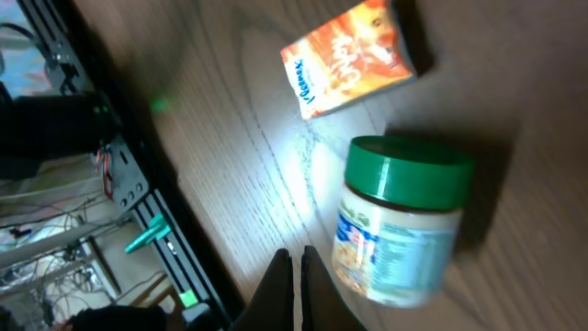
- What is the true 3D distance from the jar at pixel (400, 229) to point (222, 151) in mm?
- 183 mm.
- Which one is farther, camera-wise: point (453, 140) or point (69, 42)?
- Point (69, 42).
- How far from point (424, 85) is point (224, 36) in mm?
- 165 mm.
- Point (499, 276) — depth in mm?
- 190 mm.
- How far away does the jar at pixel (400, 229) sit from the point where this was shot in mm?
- 147 mm.
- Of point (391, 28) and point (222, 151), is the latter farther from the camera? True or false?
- True.
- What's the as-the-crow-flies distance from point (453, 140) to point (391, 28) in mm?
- 79 mm.
